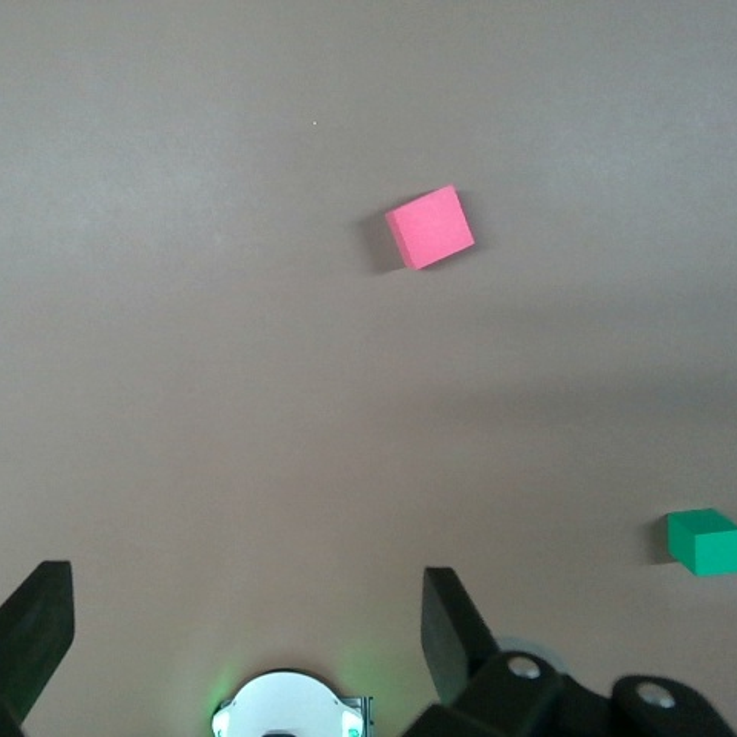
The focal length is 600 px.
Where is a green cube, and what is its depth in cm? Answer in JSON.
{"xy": [705, 539], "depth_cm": 61.8}
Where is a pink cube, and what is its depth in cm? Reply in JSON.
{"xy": [429, 228], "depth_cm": 55.4}
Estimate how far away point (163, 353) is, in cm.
65.5
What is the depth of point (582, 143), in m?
0.58
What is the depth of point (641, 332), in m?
0.62
